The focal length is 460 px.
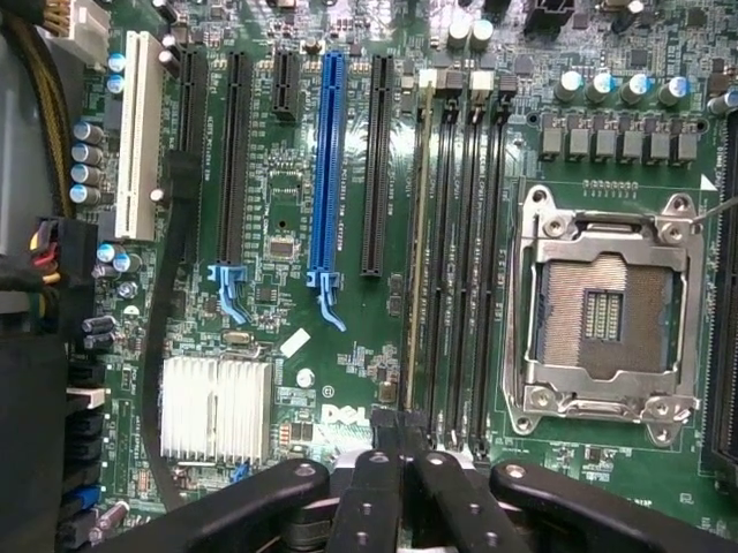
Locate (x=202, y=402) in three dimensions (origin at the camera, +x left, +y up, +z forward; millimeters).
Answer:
(69, -51, 189)

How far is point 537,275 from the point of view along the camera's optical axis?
187 mm

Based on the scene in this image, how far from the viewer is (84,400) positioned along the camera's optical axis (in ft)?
0.64

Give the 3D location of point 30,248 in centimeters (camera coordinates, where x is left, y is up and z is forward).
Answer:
(14.3, 1.4, 19.0)

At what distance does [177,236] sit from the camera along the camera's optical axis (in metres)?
0.19

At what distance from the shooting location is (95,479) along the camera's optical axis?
203mm

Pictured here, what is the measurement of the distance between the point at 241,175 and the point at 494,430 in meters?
0.15

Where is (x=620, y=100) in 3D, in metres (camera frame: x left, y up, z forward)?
(-0.104, 0.075, 0.185)

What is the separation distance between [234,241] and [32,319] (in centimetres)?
8.3

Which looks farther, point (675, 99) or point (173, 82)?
point (173, 82)

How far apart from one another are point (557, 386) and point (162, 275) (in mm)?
169

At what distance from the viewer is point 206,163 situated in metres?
0.20

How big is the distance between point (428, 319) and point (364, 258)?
37mm

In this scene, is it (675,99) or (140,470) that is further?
(140,470)

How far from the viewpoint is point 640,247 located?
0.18 metres

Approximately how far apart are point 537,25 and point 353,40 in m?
0.08

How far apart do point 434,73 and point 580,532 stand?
15.5 cm

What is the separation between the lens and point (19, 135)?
7.14 inches

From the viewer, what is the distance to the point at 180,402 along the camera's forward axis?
189mm

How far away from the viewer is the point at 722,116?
182 millimetres
